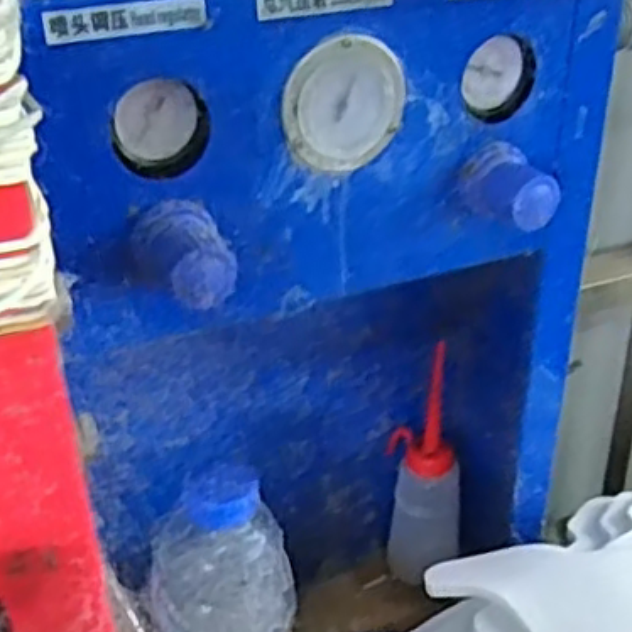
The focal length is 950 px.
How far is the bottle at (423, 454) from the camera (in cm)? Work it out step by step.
Endpoints: (435, 345), (432, 565)
Physical span ≈ 15.6 cm
Span in pixels = √((435 − 432)² + (565 − 345)²) = 220 px
Distance = focal length × physical span / span in pixels = 950 × 15.6 / 220 = 67.4 cm
